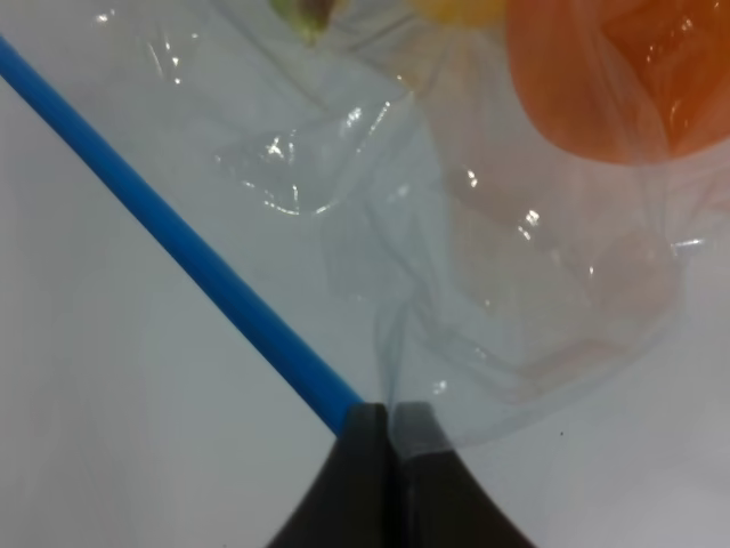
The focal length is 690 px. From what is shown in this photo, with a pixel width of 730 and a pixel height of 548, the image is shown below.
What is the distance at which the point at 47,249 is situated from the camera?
36.8 cm

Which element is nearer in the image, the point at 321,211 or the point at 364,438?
the point at 364,438

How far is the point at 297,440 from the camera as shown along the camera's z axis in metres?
0.29

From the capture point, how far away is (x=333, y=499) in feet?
0.28

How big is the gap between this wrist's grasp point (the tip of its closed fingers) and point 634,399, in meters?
0.13

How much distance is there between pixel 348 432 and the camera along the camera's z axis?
0.10 m

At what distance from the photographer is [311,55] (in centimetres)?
30.1

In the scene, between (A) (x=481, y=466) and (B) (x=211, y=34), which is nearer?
(A) (x=481, y=466)

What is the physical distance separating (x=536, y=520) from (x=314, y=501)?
0.568 feet

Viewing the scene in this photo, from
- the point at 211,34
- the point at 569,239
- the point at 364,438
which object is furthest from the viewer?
the point at 211,34

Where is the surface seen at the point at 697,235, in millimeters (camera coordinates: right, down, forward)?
(103, -12, 220)

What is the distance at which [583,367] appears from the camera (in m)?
0.23

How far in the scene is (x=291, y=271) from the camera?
0.29 metres

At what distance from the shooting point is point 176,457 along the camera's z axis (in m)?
0.32

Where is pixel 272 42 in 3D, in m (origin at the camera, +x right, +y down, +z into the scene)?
(-0.043, -0.104, 0.311)

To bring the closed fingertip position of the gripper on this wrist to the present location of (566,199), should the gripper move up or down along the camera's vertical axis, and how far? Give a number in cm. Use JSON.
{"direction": "up", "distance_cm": 5.7}

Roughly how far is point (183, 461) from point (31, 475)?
0.10 meters

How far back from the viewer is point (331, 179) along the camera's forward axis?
29.1cm

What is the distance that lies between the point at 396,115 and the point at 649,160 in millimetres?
99

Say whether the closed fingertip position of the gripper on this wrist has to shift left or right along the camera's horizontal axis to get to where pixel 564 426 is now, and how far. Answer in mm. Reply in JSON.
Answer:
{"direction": "right", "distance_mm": 64}

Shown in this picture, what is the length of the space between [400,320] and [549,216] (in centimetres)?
6.7

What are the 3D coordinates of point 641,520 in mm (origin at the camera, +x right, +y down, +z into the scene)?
(87, 77, 222)

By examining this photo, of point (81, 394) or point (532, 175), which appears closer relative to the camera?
point (532, 175)

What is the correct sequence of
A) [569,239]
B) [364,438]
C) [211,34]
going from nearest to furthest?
[364,438], [569,239], [211,34]

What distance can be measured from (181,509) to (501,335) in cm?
17.0

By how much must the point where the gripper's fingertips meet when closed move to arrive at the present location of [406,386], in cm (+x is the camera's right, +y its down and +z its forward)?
(1.2, 1.2, 14.2)

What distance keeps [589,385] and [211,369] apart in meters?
0.16
